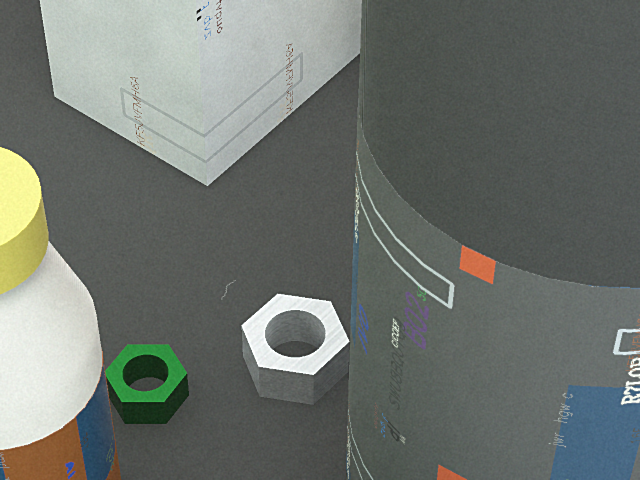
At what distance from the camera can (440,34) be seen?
0.813ft

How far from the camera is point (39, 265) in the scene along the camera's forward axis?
12.80 inches

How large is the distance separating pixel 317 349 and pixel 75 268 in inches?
2.99

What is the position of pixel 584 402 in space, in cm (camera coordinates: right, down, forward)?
(4.7, 2.9, 29.2)

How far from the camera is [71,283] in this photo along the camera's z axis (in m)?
0.338

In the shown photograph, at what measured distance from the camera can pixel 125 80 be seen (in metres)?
0.490

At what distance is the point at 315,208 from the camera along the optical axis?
1.615 feet

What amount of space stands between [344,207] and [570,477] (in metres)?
0.195

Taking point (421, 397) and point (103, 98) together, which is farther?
point (103, 98)

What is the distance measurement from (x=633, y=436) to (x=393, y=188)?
66mm

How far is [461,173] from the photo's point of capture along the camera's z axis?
0.865 ft

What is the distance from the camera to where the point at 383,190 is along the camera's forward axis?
0.945 ft

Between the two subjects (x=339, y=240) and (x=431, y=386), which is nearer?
(x=431, y=386)

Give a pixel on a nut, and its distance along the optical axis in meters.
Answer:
(289,327), 0.454 meters

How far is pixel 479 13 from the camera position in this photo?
0.783 ft

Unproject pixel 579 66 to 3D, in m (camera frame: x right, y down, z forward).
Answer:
(0.037, -0.025, 0.236)

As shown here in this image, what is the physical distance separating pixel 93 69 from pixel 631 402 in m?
0.253

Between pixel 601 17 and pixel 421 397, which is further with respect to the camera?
pixel 421 397
